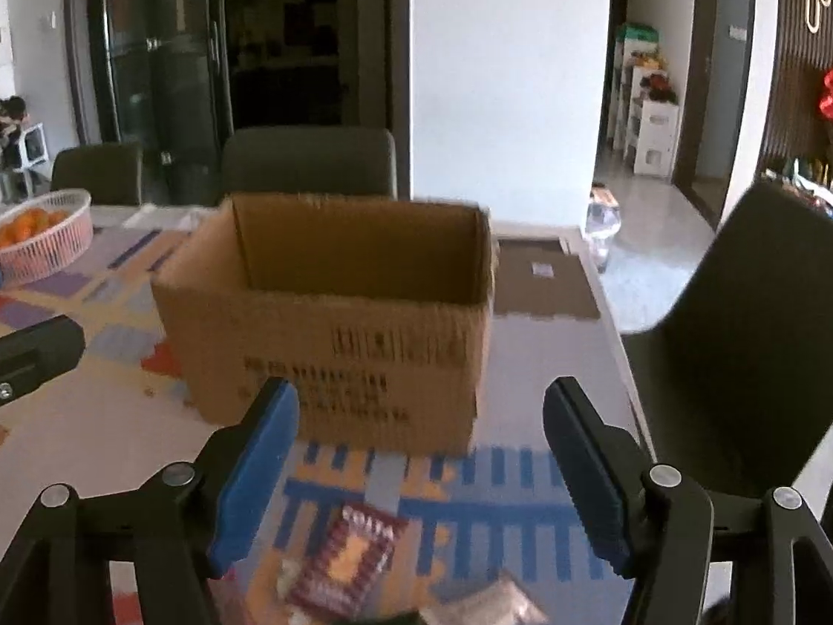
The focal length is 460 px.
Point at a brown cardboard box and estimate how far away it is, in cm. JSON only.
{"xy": [362, 303], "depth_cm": 25.6}
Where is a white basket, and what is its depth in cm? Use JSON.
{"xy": [49, 252], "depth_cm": 53.9}
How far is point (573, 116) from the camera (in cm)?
130.1
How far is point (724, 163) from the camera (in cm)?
270.2
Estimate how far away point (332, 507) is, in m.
0.288
